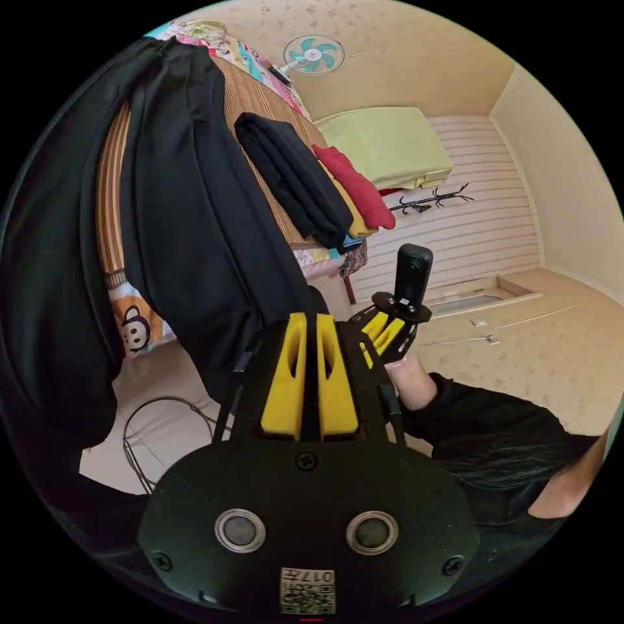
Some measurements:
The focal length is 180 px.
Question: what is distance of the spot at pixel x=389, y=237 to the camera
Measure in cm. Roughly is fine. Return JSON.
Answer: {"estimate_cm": 202}

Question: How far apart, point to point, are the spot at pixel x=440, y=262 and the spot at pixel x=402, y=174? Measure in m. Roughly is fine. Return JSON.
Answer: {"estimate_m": 1.14}

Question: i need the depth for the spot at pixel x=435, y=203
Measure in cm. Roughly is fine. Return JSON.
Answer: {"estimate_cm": 158}

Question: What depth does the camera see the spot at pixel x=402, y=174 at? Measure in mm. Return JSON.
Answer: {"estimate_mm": 1355}

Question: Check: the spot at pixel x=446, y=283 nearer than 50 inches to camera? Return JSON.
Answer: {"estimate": false}

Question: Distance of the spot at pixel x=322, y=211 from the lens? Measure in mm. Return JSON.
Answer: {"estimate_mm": 417}

